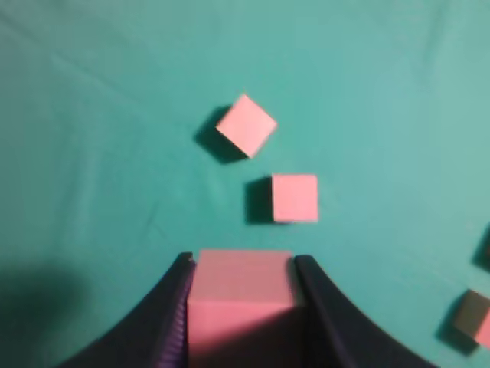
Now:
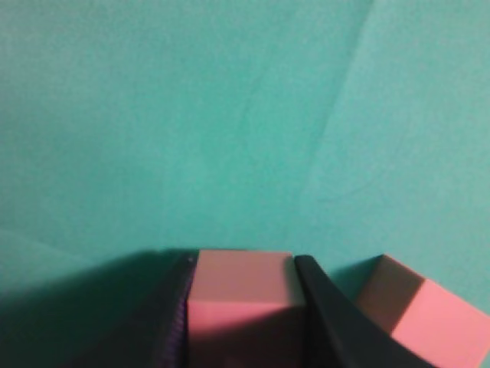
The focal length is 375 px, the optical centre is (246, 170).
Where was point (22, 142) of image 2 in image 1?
[87, 26]
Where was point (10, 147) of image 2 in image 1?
[80, 28]
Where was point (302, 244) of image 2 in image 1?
[212, 99]
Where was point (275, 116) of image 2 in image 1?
[209, 33]
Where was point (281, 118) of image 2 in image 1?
[212, 35]
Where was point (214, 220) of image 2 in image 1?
[171, 79]
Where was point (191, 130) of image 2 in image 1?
[167, 34]
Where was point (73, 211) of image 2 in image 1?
[104, 63]
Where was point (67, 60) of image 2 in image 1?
out of view
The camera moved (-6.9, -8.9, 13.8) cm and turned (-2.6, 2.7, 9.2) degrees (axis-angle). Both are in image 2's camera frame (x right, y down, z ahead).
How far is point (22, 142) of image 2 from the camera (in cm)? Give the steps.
In image 1: (87, 26)
Lens distortion: small
Without the rotation = (87, 26) rotated by (2.6, -2.7, -9.2) degrees = (39, 33)
Parallax in y = 33 - 142 = -109 px
Pixels from centre = 33 - 170 = -137 px
Depth = (focal length * move down - pixels from centre * move ahead) / parallax = (375 * (-8.9) - (-137) * 13.8) / (-109) = (-3337.5 - (-1890.6)) / (-109) = -1446.9 / (-109) = 13.3 cm
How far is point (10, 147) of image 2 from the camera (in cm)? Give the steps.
In image 1: (80, 28)
Lens distortion: small
Without the rotation = (80, 28) rotated by (2.6, -2.7, -9.2) degrees = (32, 36)
Parallax in y = 36 - 147 = -111 px
Pixels from centre = 36 - 170 = -134 px
Depth = (focal length * move down - pixels from centre * move ahead) / parallax = (375 * (-8.9) - (-134) * 13.8) / (-111) = (-3337.5 - (-1849.2)) / (-111) = -1488.3 / (-111) = 13.4 cm
